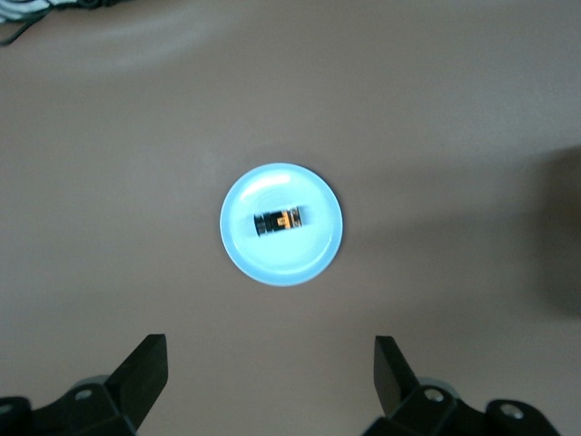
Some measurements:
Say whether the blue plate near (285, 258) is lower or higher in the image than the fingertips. In the image, the blue plate near (285, 258) appears higher than the fingertips.
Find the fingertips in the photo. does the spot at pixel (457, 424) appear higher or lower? In the photo, the spot at pixel (457, 424) appears lower than the fingertips.
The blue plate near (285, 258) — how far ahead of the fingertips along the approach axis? Around 15.0 inches to go.
